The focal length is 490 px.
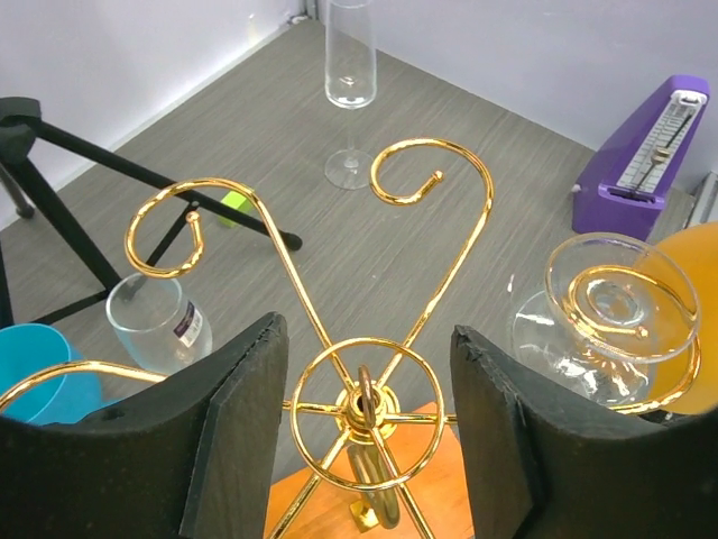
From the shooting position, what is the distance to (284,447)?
1.566ft

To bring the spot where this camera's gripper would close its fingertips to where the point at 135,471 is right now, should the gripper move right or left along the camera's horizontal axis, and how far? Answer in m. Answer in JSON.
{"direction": "left", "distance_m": 0.028}

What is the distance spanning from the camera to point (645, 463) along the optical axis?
0.147 ft

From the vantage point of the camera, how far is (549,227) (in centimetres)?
62.7

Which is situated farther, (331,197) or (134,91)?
(134,91)

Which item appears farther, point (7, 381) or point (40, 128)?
point (7, 381)

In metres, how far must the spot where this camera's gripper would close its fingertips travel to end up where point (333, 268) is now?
0.442

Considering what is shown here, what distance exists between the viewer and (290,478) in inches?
17.57

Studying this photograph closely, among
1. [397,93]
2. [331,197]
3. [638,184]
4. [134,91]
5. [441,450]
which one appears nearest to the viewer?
[441,450]

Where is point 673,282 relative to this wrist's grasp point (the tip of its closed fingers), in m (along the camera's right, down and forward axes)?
(0.119, -0.014, 0.032)

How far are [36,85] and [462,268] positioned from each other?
1.824ft

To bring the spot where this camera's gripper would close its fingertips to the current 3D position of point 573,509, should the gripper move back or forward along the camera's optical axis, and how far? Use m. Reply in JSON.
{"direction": "back", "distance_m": 0.091}

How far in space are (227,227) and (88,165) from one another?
22.8cm

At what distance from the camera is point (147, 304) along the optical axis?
33.1 cm

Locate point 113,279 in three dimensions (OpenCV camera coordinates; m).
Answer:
(-0.255, 0.010, 0.513)

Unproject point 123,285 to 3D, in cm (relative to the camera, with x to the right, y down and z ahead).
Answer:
(-15.7, 1.1, 33.0)

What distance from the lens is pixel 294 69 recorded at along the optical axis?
2.601 feet

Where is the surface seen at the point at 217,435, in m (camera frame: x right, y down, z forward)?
(-0.023, 0.027, 0.079)

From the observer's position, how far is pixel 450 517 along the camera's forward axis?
425 mm

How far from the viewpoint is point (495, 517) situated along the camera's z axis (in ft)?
0.285

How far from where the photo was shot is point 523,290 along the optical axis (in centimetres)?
57.5

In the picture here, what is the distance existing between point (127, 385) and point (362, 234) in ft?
1.034

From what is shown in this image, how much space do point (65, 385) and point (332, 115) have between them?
0.528 metres

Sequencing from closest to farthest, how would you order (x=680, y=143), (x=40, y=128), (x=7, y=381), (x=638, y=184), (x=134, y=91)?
1. (x=40, y=128)
2. (x=7, y=381)
3. (x=680, y=143)
4. (x=638, y=184)
5. (x=134, y=91)

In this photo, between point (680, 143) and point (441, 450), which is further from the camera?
point (680, 143)

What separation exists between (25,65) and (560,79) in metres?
0.701

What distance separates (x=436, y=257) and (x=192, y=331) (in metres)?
0.341
